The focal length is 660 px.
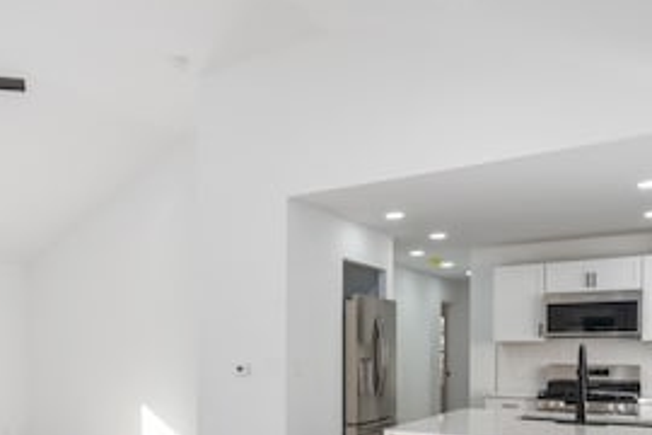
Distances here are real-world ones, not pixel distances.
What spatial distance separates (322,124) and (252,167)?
2.13 feet

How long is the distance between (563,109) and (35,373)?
670 centimetres

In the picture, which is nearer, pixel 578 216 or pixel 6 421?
pixel 578 216

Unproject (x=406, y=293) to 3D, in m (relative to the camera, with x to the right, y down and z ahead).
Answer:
(1.03, 1.09, 9.35)

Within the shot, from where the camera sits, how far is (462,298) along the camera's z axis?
11.0 meters

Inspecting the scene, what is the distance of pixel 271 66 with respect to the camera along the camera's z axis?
490cm

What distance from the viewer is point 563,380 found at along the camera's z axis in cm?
662

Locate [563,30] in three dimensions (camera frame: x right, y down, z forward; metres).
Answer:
(0.91, -0.71, 3.09)

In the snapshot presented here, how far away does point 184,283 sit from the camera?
6.87m

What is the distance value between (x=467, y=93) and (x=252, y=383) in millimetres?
2374

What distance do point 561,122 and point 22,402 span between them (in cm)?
684

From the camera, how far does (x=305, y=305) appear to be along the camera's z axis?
197 inches

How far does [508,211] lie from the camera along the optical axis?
528 cm

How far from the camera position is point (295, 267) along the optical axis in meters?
4.89

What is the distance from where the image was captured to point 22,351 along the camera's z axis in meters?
7.73

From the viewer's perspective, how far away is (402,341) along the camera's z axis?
29.5 feet

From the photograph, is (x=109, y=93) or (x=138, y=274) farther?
(x=138, y=274)

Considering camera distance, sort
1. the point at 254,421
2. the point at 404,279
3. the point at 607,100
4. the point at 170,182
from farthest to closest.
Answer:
1. the point at 404,279
2. the point at 170,182
3. the point at 254,421
4. the point at 607,100

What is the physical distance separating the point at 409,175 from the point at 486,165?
45 centimetres

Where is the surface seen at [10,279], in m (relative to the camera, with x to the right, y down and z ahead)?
(-3.95, 0.74, 7.74)

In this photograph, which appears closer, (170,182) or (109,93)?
(109,93)

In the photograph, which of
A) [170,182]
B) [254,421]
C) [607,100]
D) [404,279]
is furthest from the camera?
[404,279]

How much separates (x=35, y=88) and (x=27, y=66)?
33 centimetres
